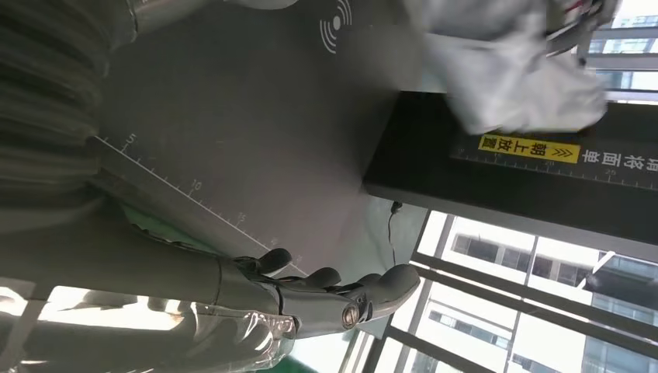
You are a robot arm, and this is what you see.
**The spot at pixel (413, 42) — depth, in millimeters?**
441 mm

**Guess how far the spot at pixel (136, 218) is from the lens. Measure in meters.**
0.191 m

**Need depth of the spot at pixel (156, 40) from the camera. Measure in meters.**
0.173 m

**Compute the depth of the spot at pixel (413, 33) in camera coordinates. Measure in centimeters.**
43.4 cm

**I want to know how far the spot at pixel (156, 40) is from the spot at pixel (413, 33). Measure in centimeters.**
35.3 cm

